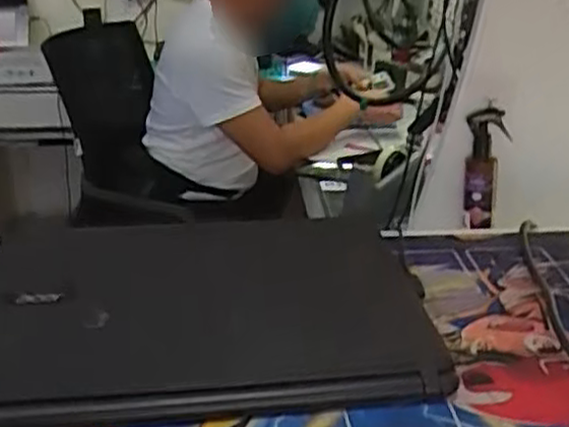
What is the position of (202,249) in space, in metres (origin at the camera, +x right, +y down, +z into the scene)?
(-0.081, 0.036, 0.733)

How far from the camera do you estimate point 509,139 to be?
88.7 cm

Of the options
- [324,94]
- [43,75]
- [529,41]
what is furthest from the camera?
[324,94]

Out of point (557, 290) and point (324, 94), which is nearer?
point (557, 290)

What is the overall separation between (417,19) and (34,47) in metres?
1.32

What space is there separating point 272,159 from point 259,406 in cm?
123.1

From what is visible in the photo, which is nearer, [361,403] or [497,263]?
[361,403]

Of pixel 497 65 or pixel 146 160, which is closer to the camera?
pixel 497 65

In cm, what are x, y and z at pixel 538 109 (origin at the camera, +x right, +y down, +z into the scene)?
(29.6, -12.1, 87.1)

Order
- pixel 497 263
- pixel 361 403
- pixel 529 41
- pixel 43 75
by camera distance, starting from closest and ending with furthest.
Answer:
pixel 361 403, pixel 497 263, pixel 529 41, pixel 43 75

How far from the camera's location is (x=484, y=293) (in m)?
0.64

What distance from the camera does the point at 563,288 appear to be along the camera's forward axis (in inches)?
25.26

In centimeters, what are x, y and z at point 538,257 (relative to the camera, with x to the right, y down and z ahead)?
(23.4, 4.1, 69.0)

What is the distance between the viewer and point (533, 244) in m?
0.71

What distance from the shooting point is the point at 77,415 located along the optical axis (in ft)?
1.56

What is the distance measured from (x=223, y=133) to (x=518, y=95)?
33.09 inches

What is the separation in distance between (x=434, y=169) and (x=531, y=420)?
1.618 ft

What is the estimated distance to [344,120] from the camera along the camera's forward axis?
5.666 feet

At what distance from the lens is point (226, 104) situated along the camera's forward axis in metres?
1.50

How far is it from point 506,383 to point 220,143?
118.4 centimetres

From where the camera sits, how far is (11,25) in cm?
149.6

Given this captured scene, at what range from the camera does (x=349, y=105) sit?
5.821 feet

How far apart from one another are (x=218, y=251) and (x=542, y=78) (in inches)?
16.64
